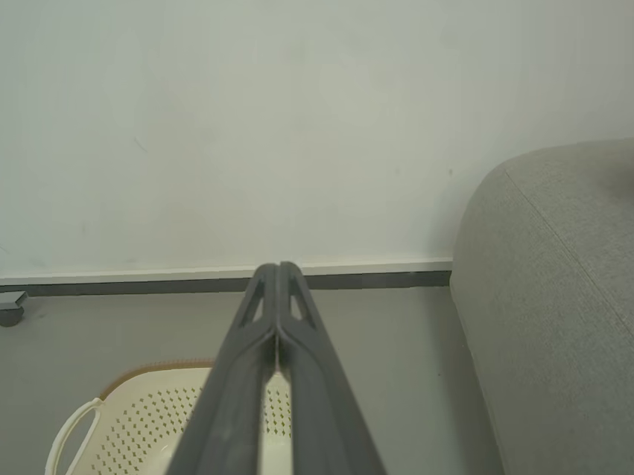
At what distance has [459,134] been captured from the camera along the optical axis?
0.603 meters

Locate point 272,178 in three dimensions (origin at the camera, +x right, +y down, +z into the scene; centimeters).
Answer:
(-8.0, -10.6, 66.3)

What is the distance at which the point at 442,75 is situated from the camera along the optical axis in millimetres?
561

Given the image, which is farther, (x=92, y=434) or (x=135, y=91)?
(x=135, y=91)

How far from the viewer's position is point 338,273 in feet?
2.461

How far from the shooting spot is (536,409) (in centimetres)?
31.0

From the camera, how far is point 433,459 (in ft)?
1.575

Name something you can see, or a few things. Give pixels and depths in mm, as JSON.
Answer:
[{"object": "basket", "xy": [135, 430], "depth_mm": 480}, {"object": "seat", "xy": [596, 326], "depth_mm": 279}]

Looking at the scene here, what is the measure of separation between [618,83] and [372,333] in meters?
0.530

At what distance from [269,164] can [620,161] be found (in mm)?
474

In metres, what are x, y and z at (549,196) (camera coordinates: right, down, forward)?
(0.245, -0.043, 0.403)

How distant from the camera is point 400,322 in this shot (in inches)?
27.32

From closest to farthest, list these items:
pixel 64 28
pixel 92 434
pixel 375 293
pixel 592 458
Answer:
pixel 592 458
pixel 92 434
pixel 64 28
pixel 375 293

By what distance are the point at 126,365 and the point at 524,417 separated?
2.137ft

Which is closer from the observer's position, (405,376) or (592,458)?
(592,458)

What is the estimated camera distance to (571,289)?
31.5 cm

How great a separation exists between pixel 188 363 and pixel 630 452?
1.491 feet

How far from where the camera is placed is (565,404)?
0.277 metres
